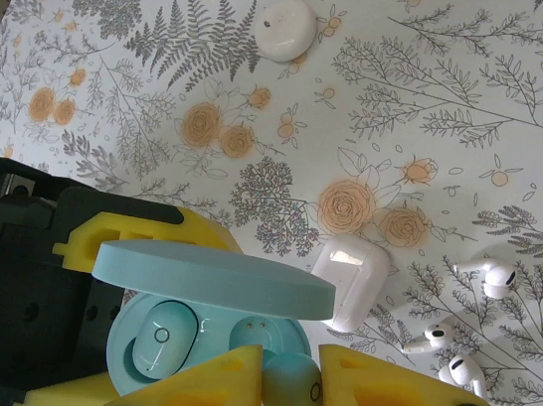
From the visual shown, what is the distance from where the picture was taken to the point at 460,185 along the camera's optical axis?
24.2 centimetres

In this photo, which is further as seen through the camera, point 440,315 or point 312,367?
point 440,315

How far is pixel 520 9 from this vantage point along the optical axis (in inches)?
9.78

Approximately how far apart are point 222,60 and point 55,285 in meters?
0.25

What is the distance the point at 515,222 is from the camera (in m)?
0.23

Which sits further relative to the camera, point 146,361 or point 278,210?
point 278,210

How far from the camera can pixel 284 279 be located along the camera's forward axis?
0.271ft

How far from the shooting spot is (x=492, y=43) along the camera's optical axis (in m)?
0.25

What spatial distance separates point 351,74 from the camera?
0.947 ft

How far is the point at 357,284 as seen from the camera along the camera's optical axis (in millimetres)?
235

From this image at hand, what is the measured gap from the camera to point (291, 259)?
27.9 cm

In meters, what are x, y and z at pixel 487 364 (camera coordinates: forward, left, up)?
(0.216, -0.126, -0.094)

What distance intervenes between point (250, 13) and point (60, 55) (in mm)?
235

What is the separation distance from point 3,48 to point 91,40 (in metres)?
0.15

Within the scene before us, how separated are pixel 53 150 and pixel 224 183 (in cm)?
21.4

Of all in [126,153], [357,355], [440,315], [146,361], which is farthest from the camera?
[126,153]

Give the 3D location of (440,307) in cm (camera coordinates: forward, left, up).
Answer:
(23.3, -10.4, -6.4)

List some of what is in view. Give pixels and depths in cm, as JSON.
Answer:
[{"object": "round white case", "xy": [285, 28], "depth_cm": 29.7}, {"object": "white rectangular case", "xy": [351, 281], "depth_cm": 23.7}]
